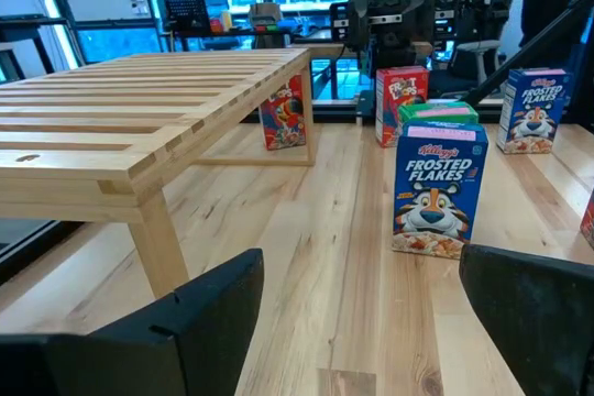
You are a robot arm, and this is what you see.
[INFO] the blue cereal box near 442,147 along-axis offset from the gripper tips: 21.0 cm
[INFO] jaw alignment to the green box near 454,111: right by 11.7 cm and up by 1.8 cm
[INFO] forward reach from the gripper tips to the green box near 454,111: 27.1 cm
